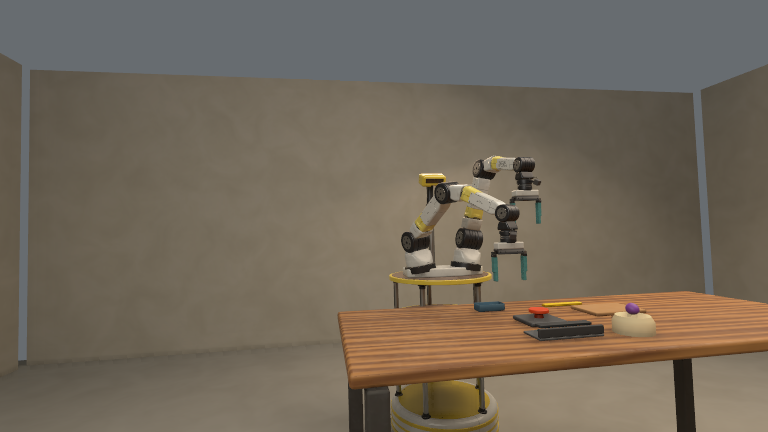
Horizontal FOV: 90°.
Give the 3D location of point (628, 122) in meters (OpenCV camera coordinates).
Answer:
(2.988, -1.142, 4.678)

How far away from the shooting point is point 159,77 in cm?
385.6

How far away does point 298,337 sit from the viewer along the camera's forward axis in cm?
394.9

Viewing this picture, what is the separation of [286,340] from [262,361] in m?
0.454

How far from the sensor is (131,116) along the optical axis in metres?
3.798

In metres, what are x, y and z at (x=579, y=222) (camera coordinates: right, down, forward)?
(2.304, 0.077, 4.511)

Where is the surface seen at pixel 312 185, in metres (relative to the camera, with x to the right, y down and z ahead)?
(-0.755, -0.322, 4.044)

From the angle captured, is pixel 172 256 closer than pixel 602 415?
No

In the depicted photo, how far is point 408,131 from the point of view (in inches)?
166.78

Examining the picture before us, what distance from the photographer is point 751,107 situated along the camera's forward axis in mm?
4188

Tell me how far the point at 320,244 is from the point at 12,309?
9.067 feet

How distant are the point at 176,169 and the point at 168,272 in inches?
40.46

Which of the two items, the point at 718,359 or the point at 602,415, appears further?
the point at 718,359

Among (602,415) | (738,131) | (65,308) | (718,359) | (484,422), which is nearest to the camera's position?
(484,422)

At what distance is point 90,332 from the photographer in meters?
3.651

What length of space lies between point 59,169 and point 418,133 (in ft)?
11.735

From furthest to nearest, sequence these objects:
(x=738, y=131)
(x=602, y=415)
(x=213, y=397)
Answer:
(x=738, y=131)
(x=213, y=397)
(x=602, y=415)

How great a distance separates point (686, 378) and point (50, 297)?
495.7 cm

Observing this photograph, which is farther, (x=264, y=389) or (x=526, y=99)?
(x=526, y=99)

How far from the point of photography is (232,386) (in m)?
2.928

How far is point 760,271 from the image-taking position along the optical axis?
162.79 inches

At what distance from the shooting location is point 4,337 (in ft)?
10.885

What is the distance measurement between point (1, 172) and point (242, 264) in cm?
215.0
